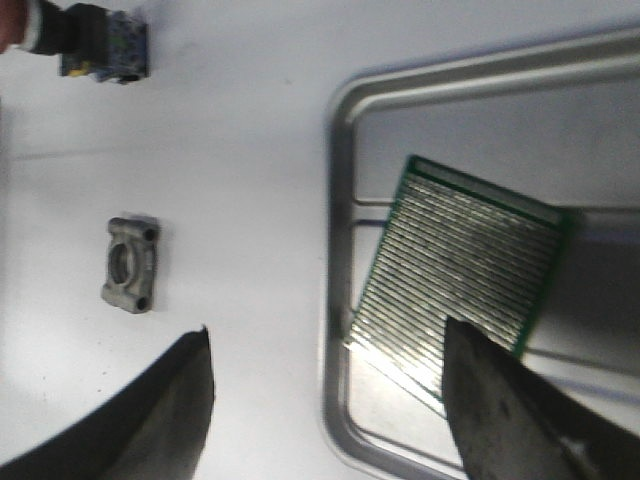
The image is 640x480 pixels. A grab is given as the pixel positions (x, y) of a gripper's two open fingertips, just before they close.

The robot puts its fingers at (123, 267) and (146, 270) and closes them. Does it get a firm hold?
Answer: No

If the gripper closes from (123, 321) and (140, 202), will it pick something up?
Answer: Yes

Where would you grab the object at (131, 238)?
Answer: [[134, 189], [135, 338]]

